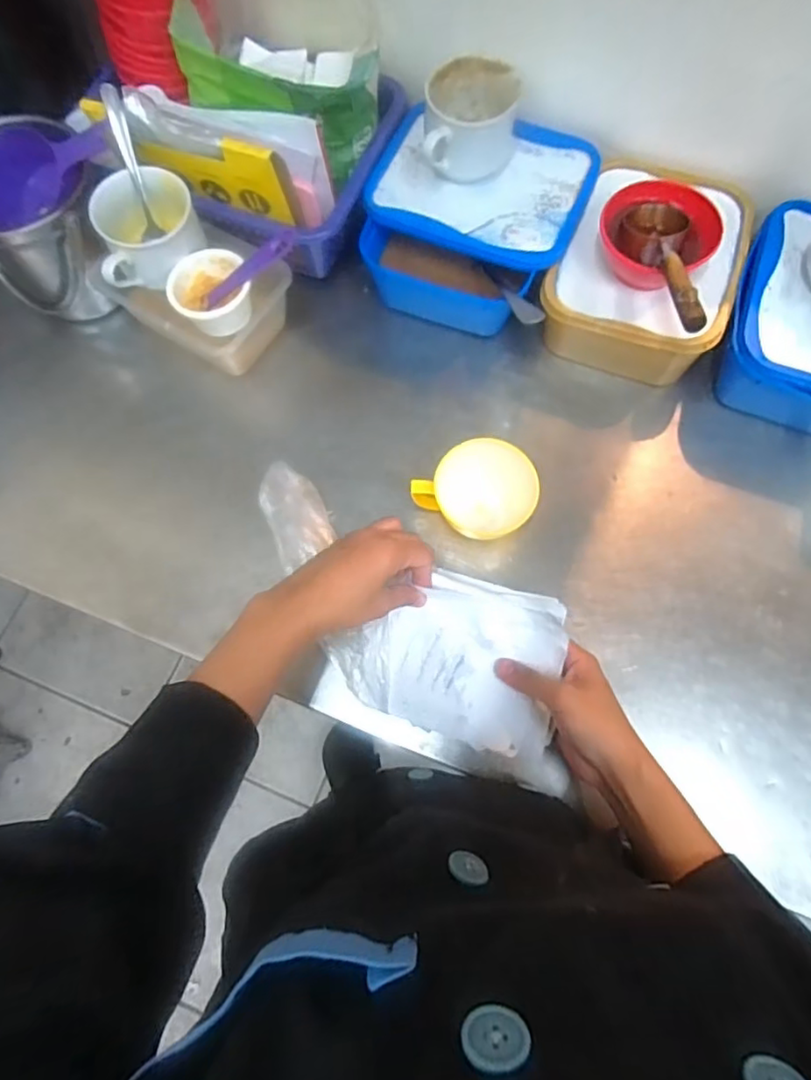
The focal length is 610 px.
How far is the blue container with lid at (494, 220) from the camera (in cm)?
60.9
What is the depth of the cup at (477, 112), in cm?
56.5
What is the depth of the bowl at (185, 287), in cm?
54.6
